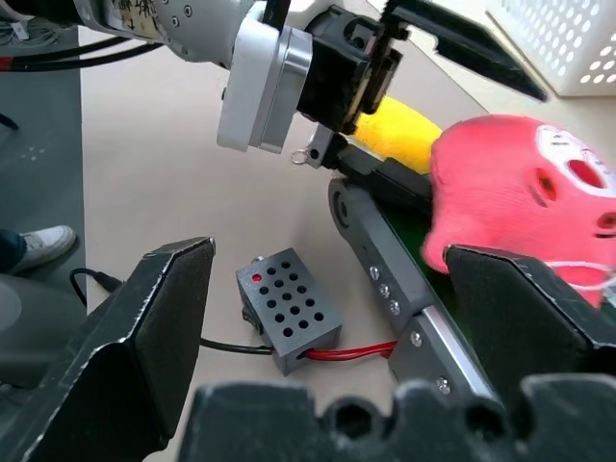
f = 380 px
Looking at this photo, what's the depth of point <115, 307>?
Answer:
about 63 millimeters
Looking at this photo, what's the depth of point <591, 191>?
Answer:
about 152 millimeters
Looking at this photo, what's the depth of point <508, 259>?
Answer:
about 77 millimeters
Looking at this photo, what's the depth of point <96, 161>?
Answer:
about 323 millimeters
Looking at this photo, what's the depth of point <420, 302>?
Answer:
about 188 millimeters
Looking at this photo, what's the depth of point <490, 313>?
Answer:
about 84 millimeters
